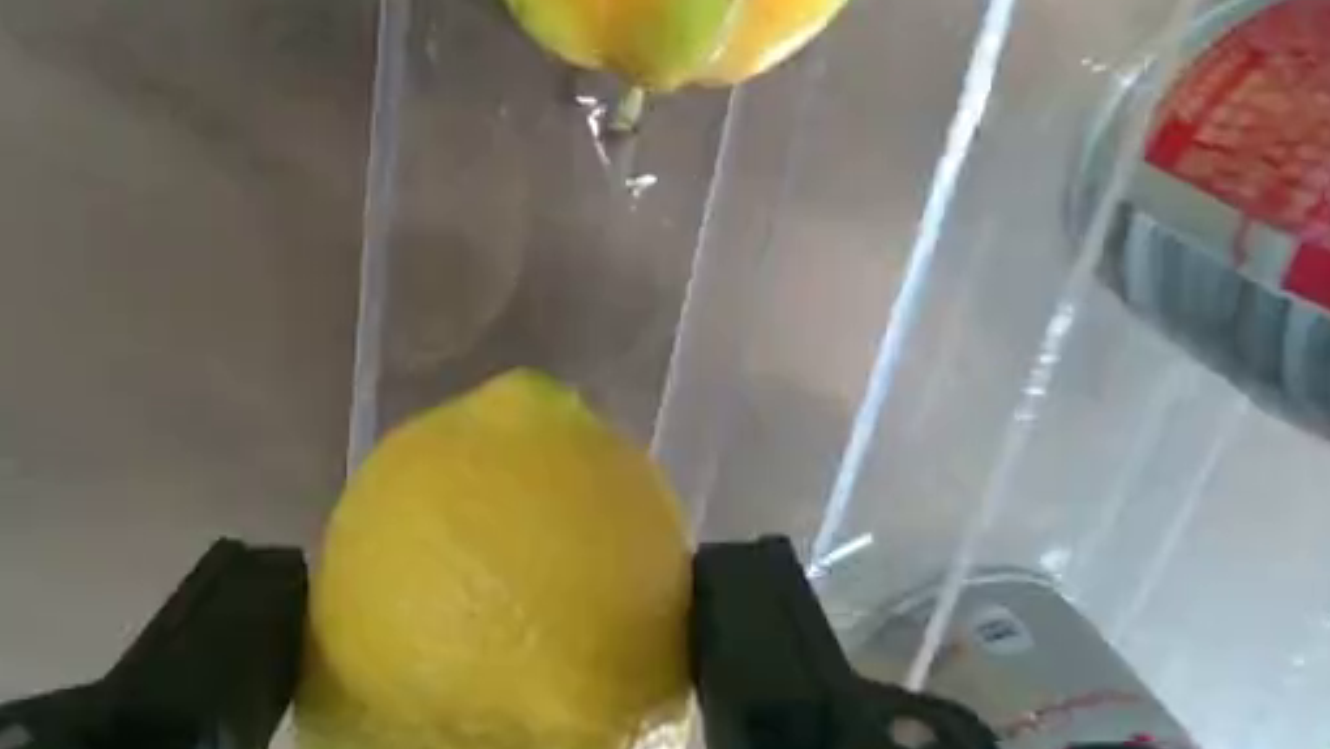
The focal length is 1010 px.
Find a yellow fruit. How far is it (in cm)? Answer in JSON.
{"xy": [494, 685], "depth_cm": 11.6}
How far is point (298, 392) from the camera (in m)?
0.22
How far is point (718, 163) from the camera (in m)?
0.22
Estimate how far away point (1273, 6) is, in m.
0.13
